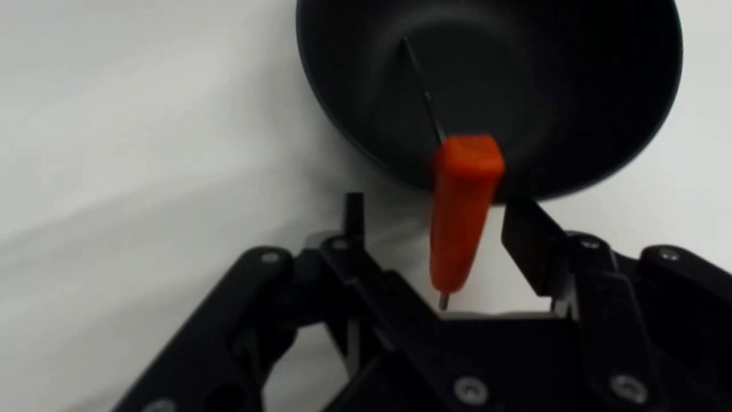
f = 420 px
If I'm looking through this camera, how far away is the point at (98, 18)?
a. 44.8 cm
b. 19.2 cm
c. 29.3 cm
c.
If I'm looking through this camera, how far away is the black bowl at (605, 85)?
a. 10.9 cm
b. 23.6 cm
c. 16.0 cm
b.
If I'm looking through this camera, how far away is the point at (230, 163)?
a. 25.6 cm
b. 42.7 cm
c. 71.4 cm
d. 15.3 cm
a.
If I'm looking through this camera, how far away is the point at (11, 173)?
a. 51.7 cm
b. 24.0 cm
b.
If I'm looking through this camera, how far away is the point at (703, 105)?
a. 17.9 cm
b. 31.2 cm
b.
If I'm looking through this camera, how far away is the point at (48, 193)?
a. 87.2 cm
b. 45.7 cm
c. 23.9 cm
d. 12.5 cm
c.
